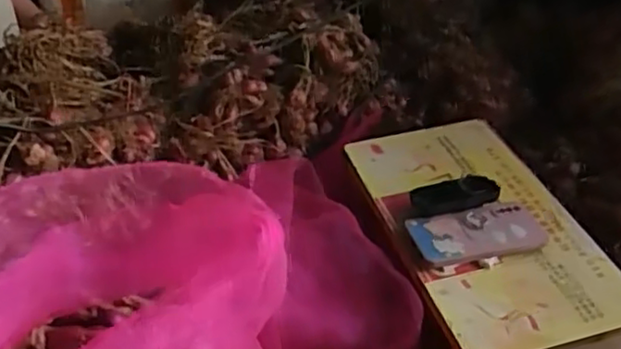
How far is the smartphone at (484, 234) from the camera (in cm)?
83.5
